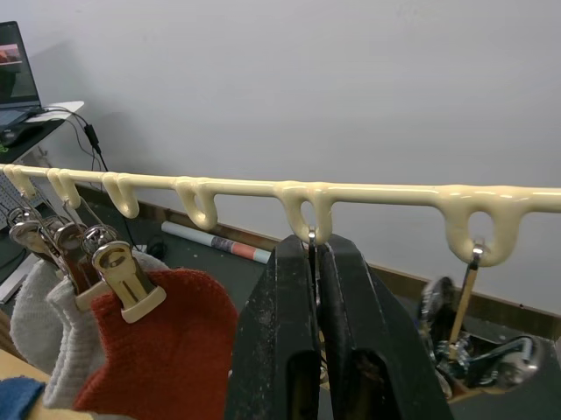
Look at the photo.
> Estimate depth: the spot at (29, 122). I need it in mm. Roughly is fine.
949
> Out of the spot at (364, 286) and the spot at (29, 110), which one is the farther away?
spot at (29, 110)
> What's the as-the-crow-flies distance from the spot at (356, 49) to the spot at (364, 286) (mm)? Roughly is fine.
757
